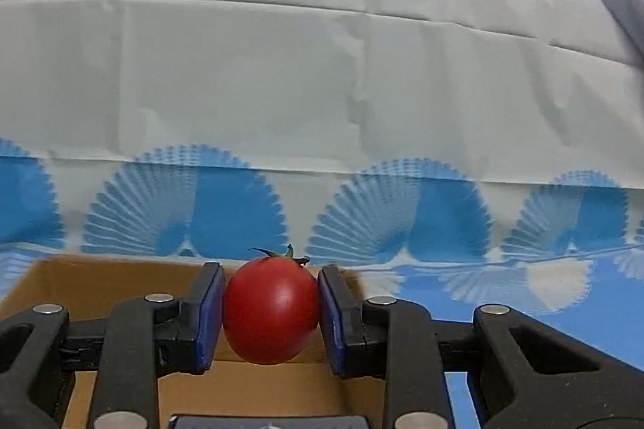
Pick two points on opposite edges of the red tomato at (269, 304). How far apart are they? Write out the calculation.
True span ≈ 2.7 cm
Opposite edges: (258, 258), (283, 361)
Apparent span = √((283 - 258)² + (361 - 258)²) = 106 px
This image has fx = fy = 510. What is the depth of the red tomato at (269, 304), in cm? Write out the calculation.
Depth = focal length · true span / apparent span = 510 · 2.7 / 106 = 13.0 cm
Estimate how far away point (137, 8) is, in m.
0.646
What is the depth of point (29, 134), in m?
0.640
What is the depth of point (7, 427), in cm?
5.2
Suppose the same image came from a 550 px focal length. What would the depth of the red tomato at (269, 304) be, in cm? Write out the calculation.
Depth = focal length · true span / apparent span = 550 · 2.7 / 106 = 14.0 cm
